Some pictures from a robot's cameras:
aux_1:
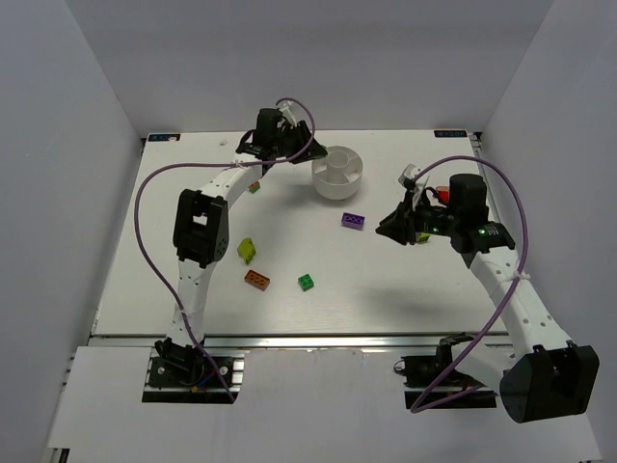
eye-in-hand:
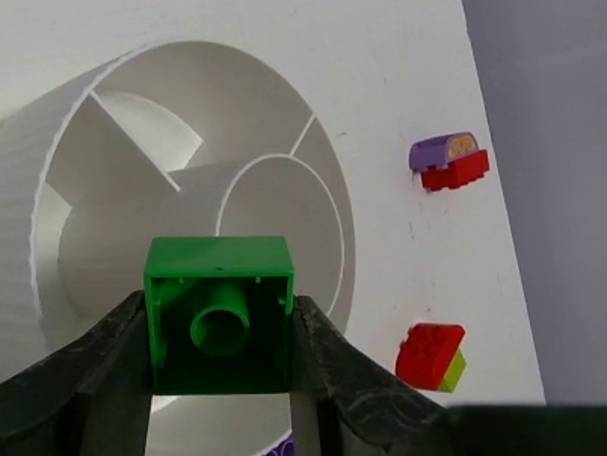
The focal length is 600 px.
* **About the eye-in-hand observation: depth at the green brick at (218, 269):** 0.128m
